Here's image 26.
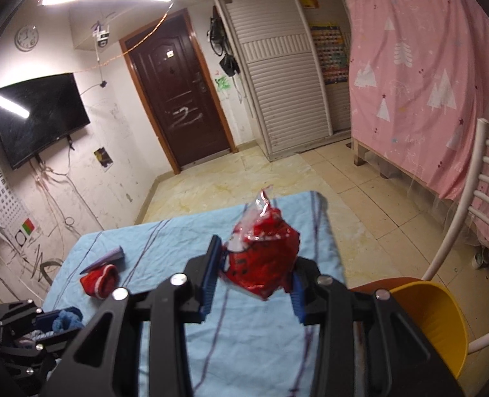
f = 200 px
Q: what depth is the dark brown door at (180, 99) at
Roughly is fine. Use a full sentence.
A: The camera depth at the dark brown door at (180, 99) is 7 feet.
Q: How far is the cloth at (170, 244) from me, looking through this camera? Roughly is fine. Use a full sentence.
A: From the lens, the cloth at (170, 244) is about 1 foot away.
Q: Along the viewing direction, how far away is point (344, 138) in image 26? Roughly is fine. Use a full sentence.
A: The distance between the lens and point (344, 138) in image 26 is 6 feet.
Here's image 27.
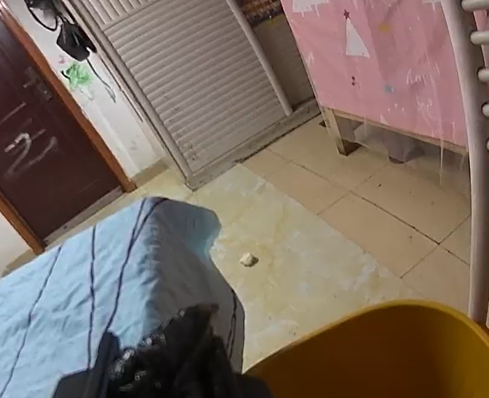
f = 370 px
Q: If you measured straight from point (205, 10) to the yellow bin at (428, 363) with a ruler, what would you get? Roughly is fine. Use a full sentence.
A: Point (205, 10) and the yellow bin at (428, 363) sit about 6 feet from each other.
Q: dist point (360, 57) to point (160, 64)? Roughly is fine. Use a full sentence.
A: Taking depth into account, point (360, 57) and point (160, 64) are 3 feet apart.
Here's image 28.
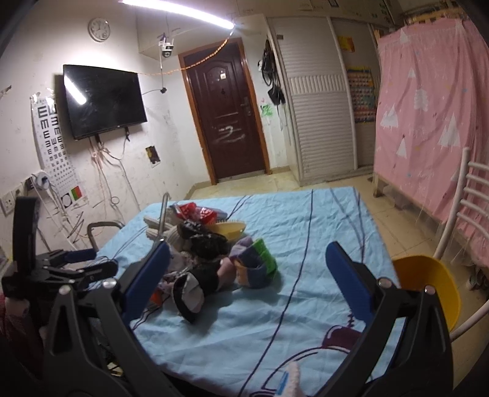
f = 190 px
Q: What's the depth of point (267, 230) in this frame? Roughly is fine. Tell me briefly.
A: The image puts point (267, 230) at a depth of 1 foot.
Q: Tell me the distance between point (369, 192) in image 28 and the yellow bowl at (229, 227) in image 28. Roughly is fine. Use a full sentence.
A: The Euclidean distance from point (369, 192) in image 28 to the yellow bowl at (229, 227) in image 28 measures 6 feet.
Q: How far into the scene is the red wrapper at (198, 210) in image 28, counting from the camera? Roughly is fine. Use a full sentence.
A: From where the picture was taken, the red wrapper at (198, 210) in image 28 is about 1 foot away.
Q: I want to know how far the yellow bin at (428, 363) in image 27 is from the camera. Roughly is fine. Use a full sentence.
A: The distance from the camera to the yellow bin at (428, 363) in image 27 is 1 foot.
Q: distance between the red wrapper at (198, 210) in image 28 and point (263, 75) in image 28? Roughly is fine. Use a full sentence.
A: From the red wrapper at (198, 210) in image 28 to point (263, 75) in image 28 it is 6 feet.
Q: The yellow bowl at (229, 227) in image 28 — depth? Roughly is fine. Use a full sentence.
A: The range from the camera to the yellow bowl at (229, 227) in image 28 is 1 foot.
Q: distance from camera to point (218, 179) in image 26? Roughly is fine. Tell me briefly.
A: The depth of point (218, 179) in image 26 is 7 feet.
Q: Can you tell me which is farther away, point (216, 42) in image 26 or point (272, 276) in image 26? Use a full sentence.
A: Of the two, point (216, 42) in image 26 and point (272, 276) in image 26, the farther is point (216, 42) in image 26.
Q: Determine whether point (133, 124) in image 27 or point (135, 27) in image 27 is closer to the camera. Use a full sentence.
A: Comparing point (133, 124) in image 27 and point (135, 27) in image 27, the smaller distance from the camera belongs to point (135, 27) in image 27.
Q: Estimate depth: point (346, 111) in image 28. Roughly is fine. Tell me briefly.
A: The camera depth at point (346, 111) in image 28 is 6 feet.
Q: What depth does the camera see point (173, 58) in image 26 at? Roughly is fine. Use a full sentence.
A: The camera sees point (173, 58) in image 26 at a depth of 6 feet.
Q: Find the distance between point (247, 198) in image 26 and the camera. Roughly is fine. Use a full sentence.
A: From the lens, point (247, 198) in image 26 is about 5 feet away.
